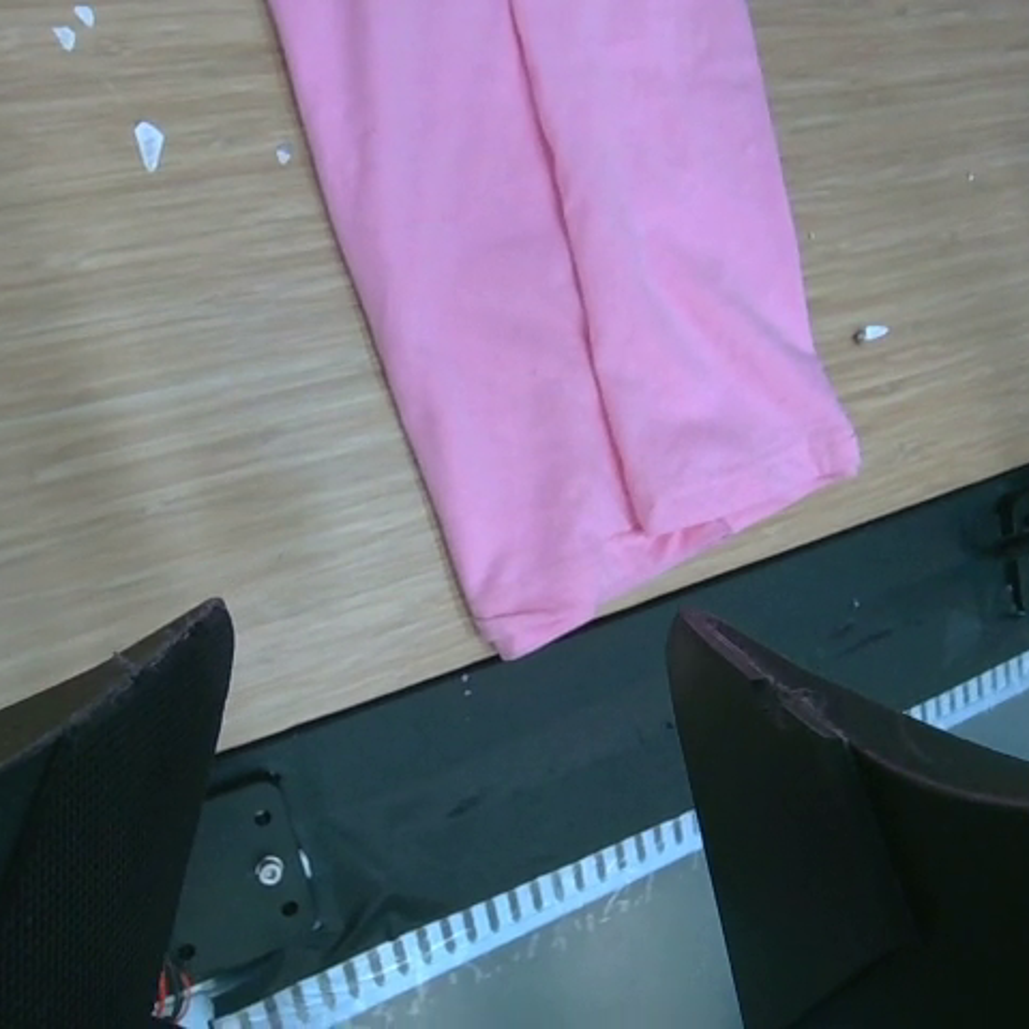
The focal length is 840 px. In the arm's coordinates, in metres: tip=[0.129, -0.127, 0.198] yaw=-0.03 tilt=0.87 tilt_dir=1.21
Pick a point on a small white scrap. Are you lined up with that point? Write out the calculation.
Small white scrap: pixel (146, 138)
Going straight down, the gripper lands at: (287, 536)
Gap right in the image ≈ -0.048 m
Gap up in the image ≈ 0.143 m
Image right, in the arm's axes = (cos(yaw), sin(yaw)) = (cos(-0.03), sin(-0.03)) = (1.000, -0.030)
Image up, in the arm's axes = (-sin(yaw), cos(yaw)) = (0.030, 1.000)
Move = gap right × image right + gap up × image up = -0.048 × (1.000, -0.030) + 0.143 × (0.030, 1.000) = (-0.044, 0.144) m
Target = tip + move = (0.129, -0.127) + (-0.044, 0.144) = (0.085, 0.017) m
Length of the move = √((-0.044)² + 0.144²) = 0.151 m
Lined up (within 0.02 m)? 0.151 ≥ 0.02, so no
